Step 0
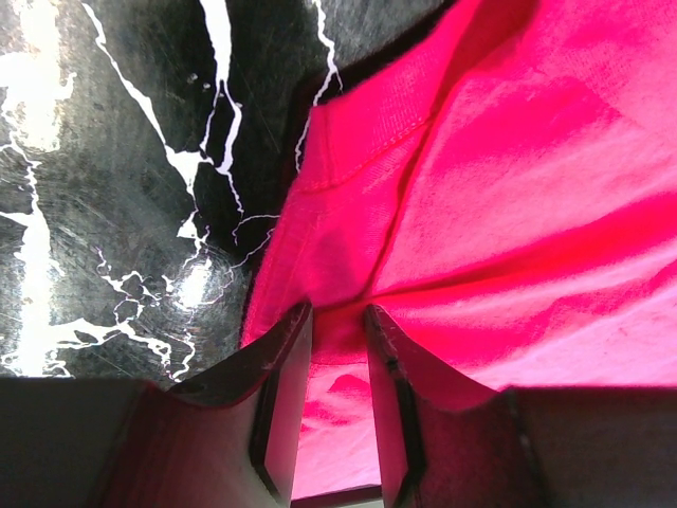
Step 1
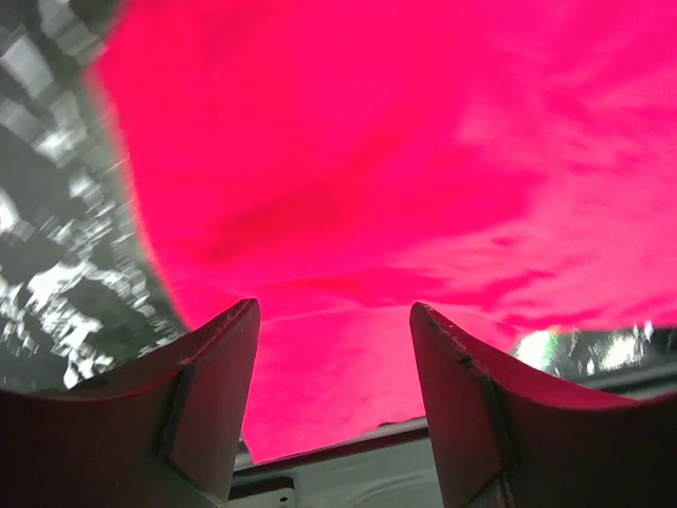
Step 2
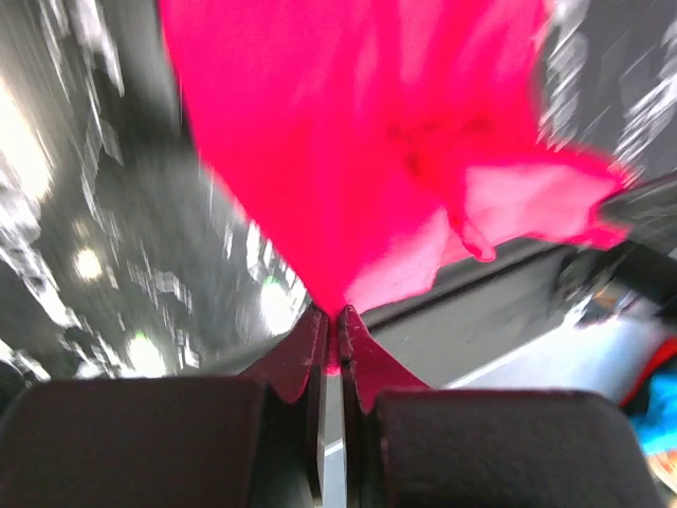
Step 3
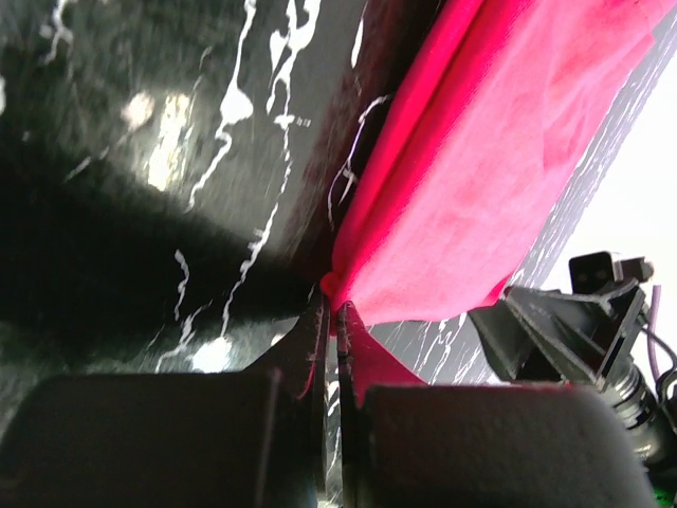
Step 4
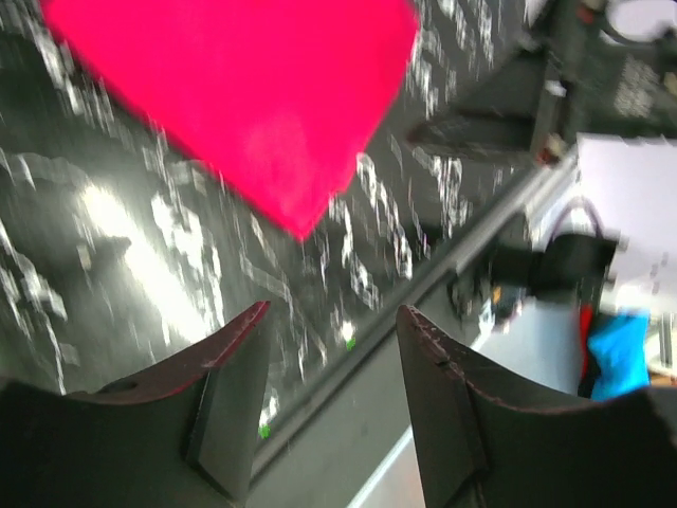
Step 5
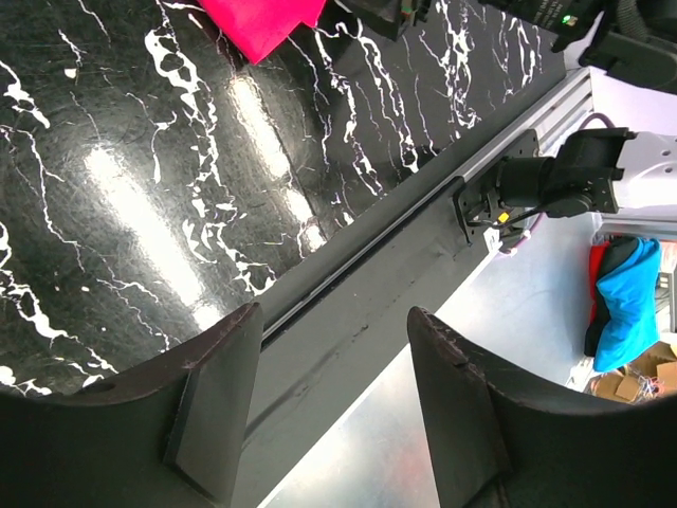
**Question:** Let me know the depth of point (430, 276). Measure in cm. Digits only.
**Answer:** 48.1

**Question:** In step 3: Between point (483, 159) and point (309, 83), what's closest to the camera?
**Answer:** point (309, 83)

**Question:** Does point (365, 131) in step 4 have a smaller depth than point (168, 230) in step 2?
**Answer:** nope

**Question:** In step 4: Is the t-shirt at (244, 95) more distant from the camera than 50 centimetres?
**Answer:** nope

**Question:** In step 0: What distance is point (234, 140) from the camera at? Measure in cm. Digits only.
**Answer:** 10.0

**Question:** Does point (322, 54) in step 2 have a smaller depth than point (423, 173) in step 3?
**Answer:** nope

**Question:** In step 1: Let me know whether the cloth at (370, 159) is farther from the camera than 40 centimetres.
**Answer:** nope

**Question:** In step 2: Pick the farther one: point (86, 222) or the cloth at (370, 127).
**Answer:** cloth at (370, 127)

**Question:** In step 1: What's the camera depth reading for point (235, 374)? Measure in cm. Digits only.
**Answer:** 11.9

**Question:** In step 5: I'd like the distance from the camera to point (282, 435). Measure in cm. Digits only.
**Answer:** 37.6

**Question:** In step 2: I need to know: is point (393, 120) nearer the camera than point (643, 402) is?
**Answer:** yep

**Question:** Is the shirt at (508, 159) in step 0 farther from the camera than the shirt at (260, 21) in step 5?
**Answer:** nope

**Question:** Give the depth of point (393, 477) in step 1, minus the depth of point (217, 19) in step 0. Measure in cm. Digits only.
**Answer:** 28.4

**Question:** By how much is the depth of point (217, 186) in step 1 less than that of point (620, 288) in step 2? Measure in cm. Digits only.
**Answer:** 23.6

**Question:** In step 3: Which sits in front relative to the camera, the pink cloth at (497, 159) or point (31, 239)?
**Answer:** point (31, 239)

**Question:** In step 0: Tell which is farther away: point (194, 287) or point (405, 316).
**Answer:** point (405, 316)

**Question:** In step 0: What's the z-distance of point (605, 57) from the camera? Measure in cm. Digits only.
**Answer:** 10.3

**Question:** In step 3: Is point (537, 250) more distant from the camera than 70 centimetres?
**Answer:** nope

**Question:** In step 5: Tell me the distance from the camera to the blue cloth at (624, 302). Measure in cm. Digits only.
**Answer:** 74.1

